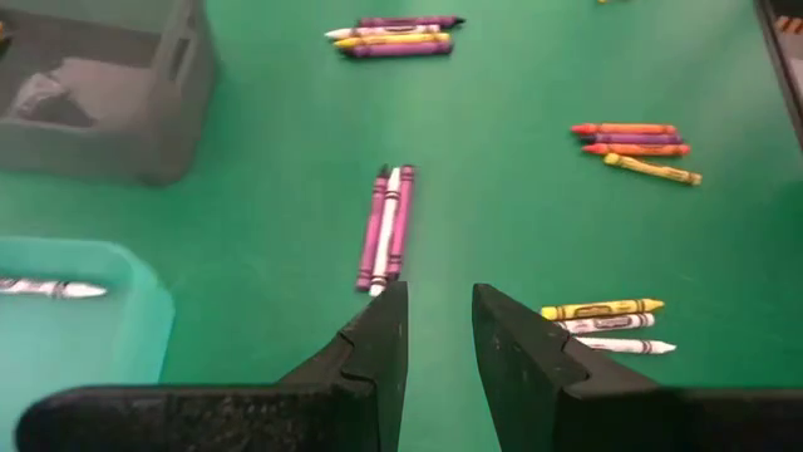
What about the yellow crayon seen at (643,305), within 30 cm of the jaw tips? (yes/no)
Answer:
yes
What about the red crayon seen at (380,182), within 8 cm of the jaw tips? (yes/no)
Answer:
no
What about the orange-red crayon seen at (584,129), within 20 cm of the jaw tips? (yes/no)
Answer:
no
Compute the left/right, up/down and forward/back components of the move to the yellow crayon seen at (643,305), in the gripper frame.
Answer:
15.7 cm to the right; 9.2 cm down; 15.3 cm forward
